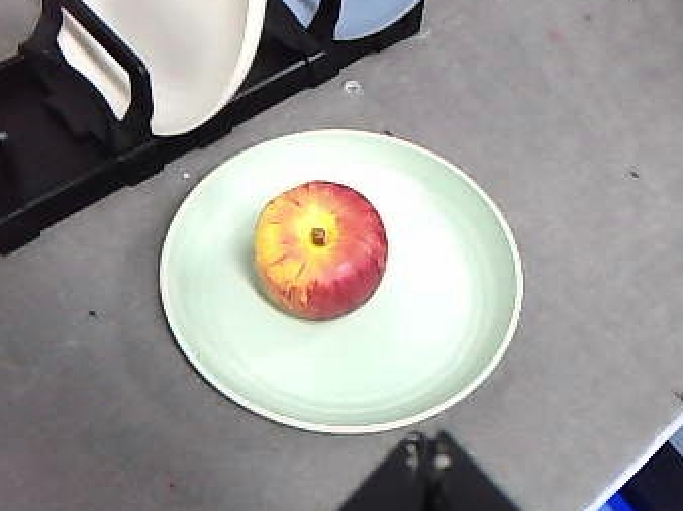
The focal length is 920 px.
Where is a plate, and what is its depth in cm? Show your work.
Pixel: (433, 318)
Opposite edges: (160, 279), (520, 279)
Size in the image = 520 − 160 = 360 px
True size ≈ 20.0 cm
Depth = focal length × true size ÷ size in the image = 920 × 20.0 ÷ 360 = 51.1 cm
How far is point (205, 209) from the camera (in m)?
0.528
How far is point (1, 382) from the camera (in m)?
0.475
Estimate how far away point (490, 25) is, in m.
0.664
